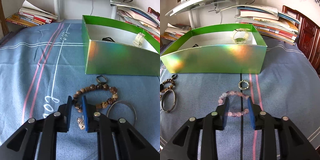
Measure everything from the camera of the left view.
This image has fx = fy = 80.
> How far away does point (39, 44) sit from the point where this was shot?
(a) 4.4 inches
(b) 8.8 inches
(b) 8.8 inches
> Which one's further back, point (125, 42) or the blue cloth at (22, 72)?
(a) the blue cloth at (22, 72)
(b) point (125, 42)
(b) point (125, 42)
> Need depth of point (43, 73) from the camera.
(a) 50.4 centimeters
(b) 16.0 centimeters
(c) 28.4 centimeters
(b) 16.0 centimeters
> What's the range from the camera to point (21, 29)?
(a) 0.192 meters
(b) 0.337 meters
(b) 0.337 meters
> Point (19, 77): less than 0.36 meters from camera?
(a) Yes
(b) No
(a) Yes
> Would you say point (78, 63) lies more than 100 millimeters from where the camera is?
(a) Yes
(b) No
(a) Yes
